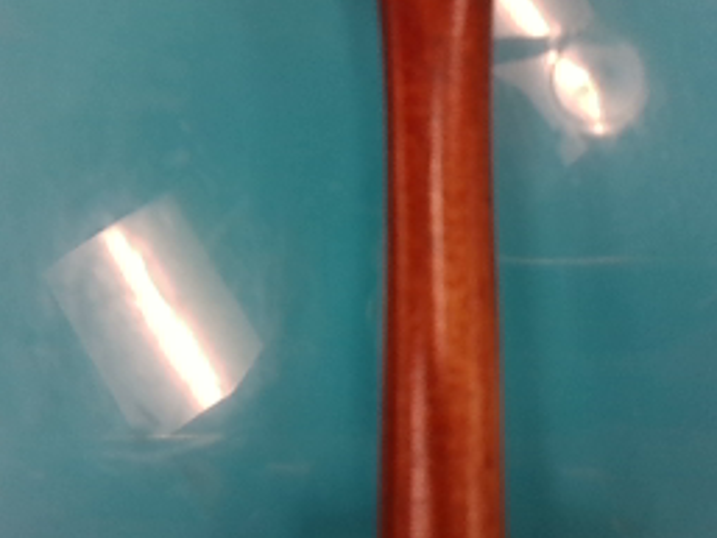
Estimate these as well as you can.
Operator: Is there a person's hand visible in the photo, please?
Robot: No, there isn't
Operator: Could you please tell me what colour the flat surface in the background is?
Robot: Teal, or blue-green
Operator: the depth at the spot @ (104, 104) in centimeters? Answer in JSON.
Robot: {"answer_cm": 8.3}
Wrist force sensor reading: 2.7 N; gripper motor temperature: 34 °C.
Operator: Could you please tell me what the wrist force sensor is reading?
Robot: The wrist force sensor is reading 2.7 N.
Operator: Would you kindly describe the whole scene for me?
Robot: A smooth, glossy reddish-brown shaft that looks like a wooden handle runs from the top to the bottom of the view, right of centre. Behind it is a shiny teal surface with bright light reflections at the left and upper right.
